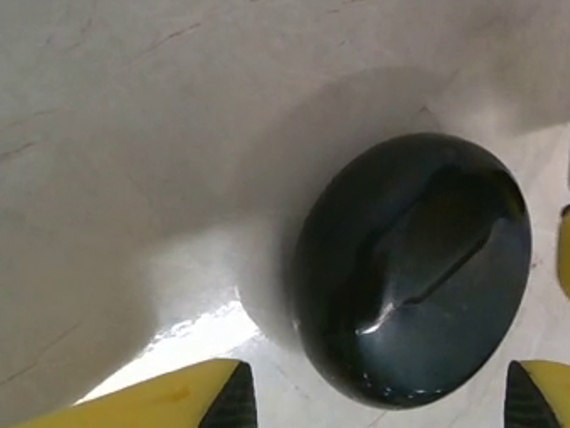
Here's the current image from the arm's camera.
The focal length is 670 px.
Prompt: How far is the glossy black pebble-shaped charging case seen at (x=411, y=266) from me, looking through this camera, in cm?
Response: 10.4

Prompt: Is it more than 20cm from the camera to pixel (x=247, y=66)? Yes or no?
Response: No.

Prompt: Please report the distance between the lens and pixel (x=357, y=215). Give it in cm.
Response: 10.3

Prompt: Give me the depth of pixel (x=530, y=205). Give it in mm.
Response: 151

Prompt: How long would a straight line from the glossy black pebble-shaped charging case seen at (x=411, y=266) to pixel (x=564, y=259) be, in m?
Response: 0.027

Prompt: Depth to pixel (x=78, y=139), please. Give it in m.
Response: 0.092

